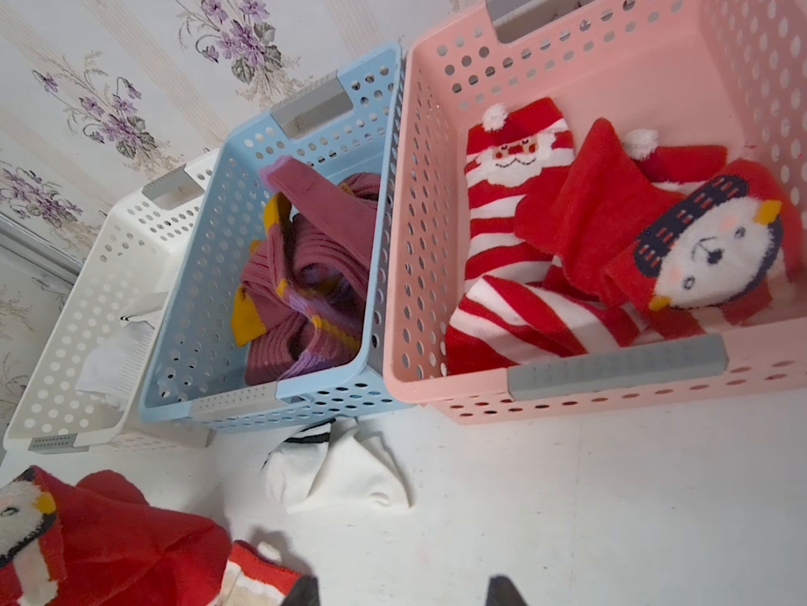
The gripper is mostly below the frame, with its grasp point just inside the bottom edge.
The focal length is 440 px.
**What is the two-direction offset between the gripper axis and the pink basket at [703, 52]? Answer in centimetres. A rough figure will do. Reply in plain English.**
To line the gripper up with the pink basket at [703, 52] in its own frame, it should move 22 centimetres right and 13 centimetres up.

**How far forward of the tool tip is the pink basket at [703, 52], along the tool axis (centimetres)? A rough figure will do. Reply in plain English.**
The axial distance from the jaws to the pink basket at [703, 52] is 31 centimetres.

